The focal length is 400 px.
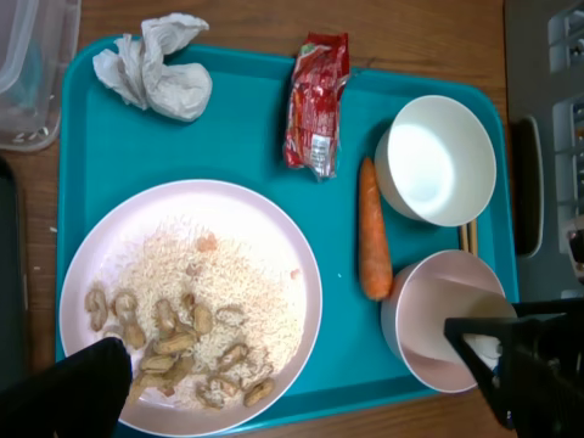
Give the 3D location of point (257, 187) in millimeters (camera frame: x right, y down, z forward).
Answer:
(-29, -26, 340)

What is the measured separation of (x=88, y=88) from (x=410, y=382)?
0.366 meters

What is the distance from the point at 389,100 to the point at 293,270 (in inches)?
7.78

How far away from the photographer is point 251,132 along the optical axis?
0.344 metres

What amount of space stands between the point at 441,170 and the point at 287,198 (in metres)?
0.160

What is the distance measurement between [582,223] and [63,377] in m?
0.256

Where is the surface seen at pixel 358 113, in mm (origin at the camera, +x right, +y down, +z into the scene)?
(64, -101, 378)

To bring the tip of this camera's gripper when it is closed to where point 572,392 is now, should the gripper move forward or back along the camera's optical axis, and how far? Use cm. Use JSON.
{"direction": "back", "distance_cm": 2.7}

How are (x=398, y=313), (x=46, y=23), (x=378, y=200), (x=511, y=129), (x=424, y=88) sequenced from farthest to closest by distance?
(x=511, y=129)
(x=424, y=88)
(x=378, y=200)
(x=398, y=313)
(x=46, y=23)

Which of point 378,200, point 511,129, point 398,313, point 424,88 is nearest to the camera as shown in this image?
point 398,313

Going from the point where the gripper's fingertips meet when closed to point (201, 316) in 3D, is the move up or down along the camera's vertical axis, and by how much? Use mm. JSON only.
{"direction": "down", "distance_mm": 38}

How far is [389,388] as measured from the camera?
34.8 centimetres

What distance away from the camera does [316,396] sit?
0.333 meters

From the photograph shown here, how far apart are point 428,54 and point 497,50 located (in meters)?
0.101

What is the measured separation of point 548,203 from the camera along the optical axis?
389 mm

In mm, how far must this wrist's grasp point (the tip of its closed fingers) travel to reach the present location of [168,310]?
225

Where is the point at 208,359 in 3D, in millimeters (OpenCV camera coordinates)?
(-63, 107, 304)

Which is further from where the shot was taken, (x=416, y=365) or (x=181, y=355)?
(x=416, y=365)

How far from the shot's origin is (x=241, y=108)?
34.3 cm

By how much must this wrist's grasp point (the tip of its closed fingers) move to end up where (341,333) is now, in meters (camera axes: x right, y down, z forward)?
(0.039, 0.068, 0.253)

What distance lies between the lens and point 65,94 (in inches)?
11.45

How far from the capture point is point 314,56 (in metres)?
0.341

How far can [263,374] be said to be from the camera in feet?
1.035

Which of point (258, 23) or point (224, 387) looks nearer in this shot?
point (224, 387)

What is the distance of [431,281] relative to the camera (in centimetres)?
32.8

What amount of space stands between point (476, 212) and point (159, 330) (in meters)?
0.284

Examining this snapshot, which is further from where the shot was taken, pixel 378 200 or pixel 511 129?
pixel 511 129
